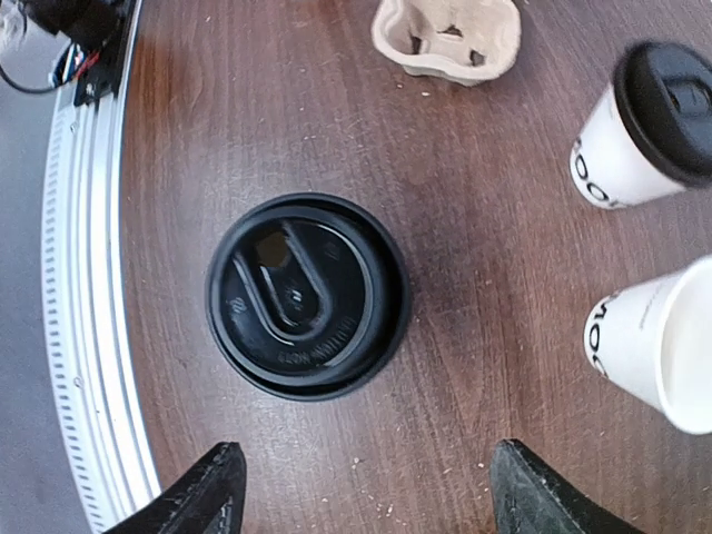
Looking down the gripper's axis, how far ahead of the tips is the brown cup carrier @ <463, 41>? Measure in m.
0.260m.
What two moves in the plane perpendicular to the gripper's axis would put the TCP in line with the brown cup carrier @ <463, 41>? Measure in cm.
8.2cm right, then 14.9cm up.
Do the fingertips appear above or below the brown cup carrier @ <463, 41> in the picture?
Below.
